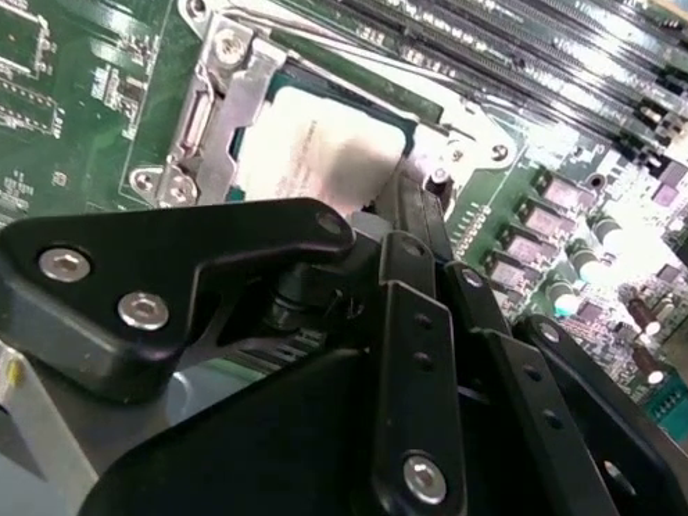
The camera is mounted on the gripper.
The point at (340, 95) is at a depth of 15.5 cm.
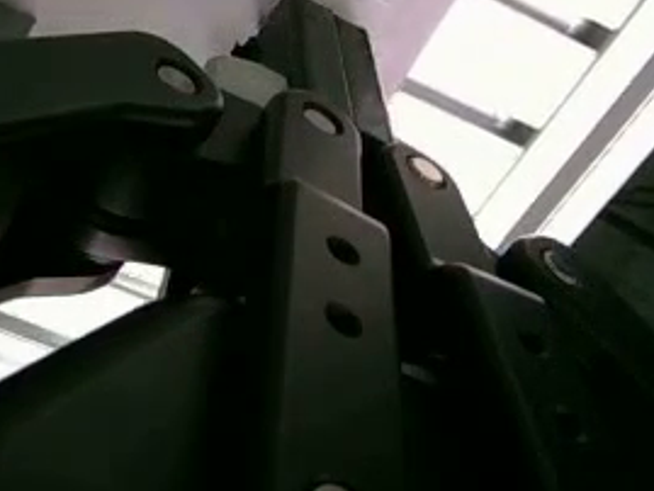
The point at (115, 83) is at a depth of 10.7 cm.
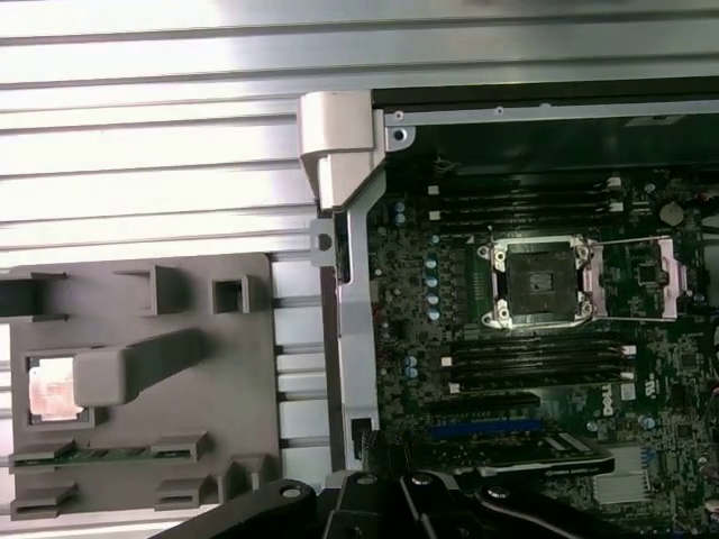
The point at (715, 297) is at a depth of 37.0 cm.
